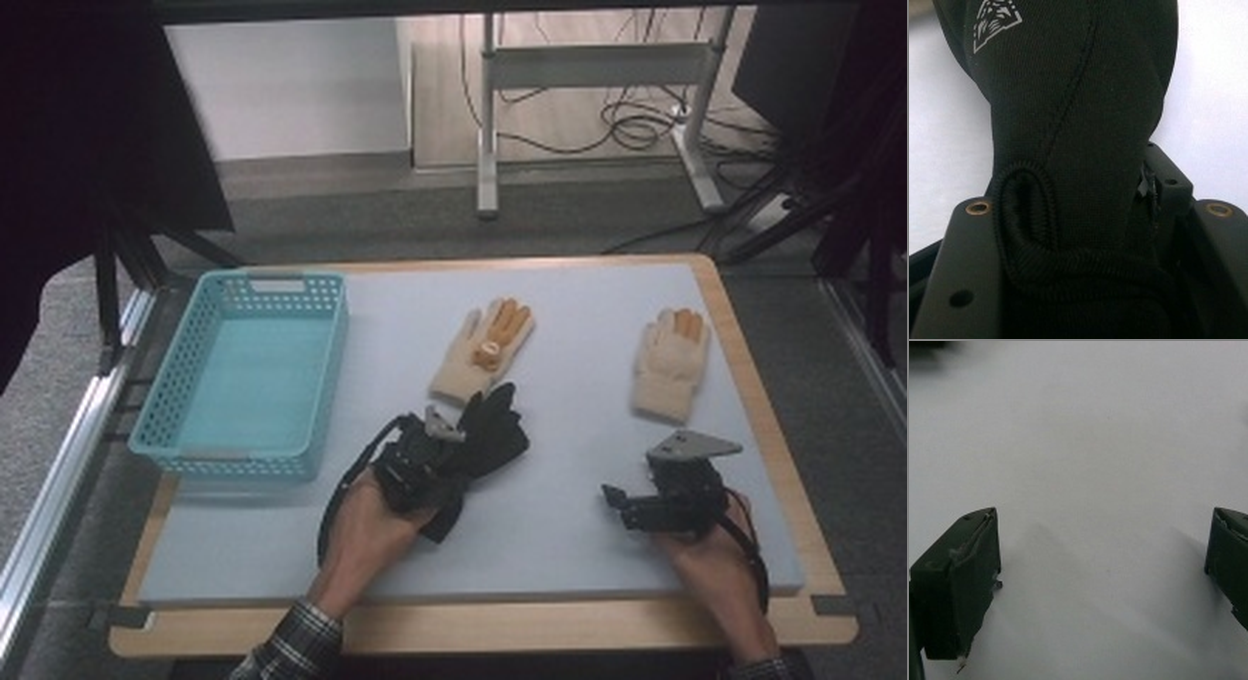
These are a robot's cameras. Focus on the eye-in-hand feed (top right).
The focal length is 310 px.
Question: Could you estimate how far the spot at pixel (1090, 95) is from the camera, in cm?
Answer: 7.2

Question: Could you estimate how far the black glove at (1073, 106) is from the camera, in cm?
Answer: 7.1

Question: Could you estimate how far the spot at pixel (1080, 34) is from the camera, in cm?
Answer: 7.4

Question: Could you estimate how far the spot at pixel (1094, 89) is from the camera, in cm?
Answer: 7.2

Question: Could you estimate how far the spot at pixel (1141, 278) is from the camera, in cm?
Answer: 6.5

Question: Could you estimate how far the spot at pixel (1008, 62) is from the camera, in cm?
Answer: 7.5

